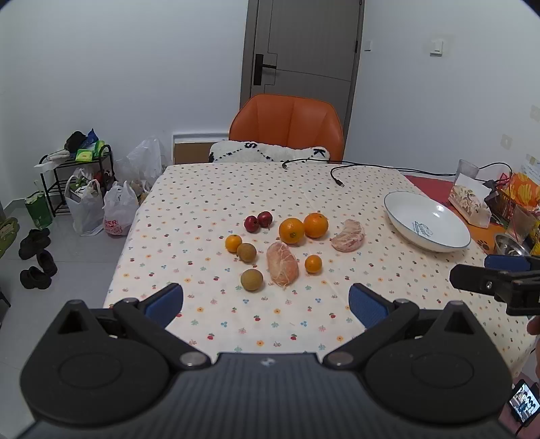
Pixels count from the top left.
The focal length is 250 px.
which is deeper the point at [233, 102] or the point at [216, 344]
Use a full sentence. Comparing the point at [233, 102] with the point at [216, 344], the object at greater depth is the point at [233, 102].
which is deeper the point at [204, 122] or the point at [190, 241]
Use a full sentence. Comparing the point at [204, 122] with the point at [190, 241], the object at greater depth is the point at [204, 122].
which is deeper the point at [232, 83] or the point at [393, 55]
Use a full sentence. Comparing the point at [232, 83] with the point at [393, 55], the object at greater depth is the point at [232, 83].
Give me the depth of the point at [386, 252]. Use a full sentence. Looking through the camera, the point at [386, 252] is about 0.39 m away.
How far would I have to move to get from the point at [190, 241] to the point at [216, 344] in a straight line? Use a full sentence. Measured in 3D, the distance from the point at [190, 241] to the point at [216, 344] is 0.18 m.
